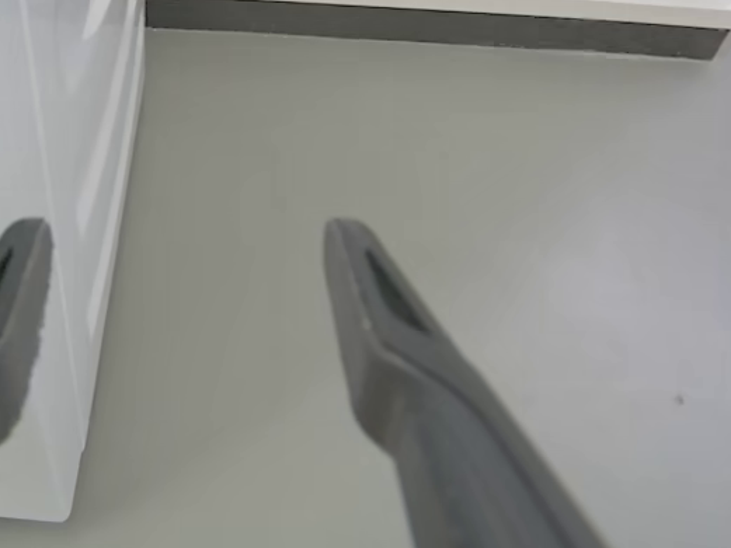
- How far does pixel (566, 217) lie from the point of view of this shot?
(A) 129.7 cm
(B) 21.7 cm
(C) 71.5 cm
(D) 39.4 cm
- (C)
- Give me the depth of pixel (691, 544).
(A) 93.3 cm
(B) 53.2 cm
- (B)
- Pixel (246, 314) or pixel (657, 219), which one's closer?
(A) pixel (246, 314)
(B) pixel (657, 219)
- (A)
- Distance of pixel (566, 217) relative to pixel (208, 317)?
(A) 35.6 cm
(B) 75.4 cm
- (A)
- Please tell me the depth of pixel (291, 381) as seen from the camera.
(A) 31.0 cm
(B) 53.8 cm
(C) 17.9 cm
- (B)
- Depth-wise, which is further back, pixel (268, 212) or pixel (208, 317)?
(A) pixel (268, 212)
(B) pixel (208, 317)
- (A)
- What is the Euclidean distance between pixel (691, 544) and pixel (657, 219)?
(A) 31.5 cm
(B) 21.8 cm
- (A)
